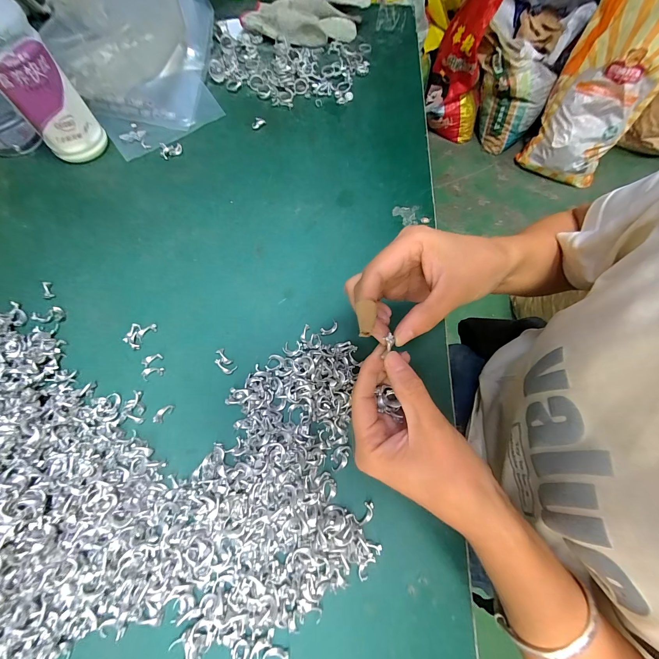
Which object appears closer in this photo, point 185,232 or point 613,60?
point 185,232

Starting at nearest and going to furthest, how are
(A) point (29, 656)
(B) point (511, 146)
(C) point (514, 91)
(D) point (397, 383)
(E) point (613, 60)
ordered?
(D) point (397, 383) → (A) point (29, 656) → (E) point (613, 60) → (C) point (514, 91) → (B) point (511, 146)

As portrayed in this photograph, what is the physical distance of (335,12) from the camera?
0.480 metres

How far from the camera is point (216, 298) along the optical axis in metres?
0.321

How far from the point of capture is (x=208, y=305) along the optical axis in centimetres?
31.8

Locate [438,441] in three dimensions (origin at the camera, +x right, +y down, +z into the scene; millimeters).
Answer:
(62, 65, 170)

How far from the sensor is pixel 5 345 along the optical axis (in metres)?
0.273

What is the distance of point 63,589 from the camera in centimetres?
21.9

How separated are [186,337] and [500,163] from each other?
5.686ft

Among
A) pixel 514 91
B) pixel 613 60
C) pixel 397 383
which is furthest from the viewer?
pixel 514 91

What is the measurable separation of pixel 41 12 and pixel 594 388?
0.877 metres

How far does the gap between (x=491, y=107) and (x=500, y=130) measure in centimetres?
11.6

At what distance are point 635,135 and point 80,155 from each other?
2.164 meters

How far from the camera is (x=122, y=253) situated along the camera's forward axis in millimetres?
336

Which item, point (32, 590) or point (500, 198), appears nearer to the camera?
point (32, 590)

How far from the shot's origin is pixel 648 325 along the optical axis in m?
0.177

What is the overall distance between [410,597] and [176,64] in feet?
2.182

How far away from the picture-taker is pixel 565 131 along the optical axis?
127.6 cm

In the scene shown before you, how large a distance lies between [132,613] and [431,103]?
1838 mm

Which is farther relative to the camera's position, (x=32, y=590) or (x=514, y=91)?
(x=514, y=91)

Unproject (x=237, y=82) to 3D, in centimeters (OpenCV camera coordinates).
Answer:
(-13.7, -36.9, 44.3)

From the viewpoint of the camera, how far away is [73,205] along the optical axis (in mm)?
357

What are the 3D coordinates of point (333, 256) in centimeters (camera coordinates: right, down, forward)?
(0.4, -8.5, 34.5)
